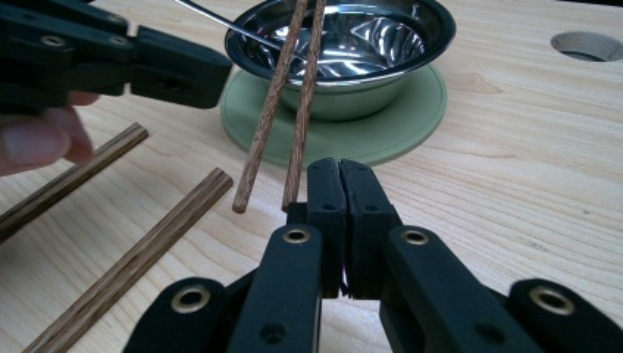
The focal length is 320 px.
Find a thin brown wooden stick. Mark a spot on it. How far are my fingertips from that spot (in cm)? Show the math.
Where the fingertips would meet: at (336, 194), depth ≈ 11.2 cm
Thin brown wooden stick: at (100, 297), depth ≈ 14.1 cm
Forward = object depth - fingertip depth = 14.1 - 11.2 = 2.9 cm
Right of the fingertips ≈ -10.2 cm
Down from the fingertips ≈ 4.7 cm
Distance = sqrt(forward^2 + right^2 + down^2) = sqrt(2.9^2 + (-10.2)^2 + 4.7^2) = 11.6 cm
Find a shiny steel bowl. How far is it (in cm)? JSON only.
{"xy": [385, 36], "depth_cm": 22.5}
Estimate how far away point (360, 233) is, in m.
0.074
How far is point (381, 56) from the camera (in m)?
0.224
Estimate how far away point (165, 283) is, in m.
0.147
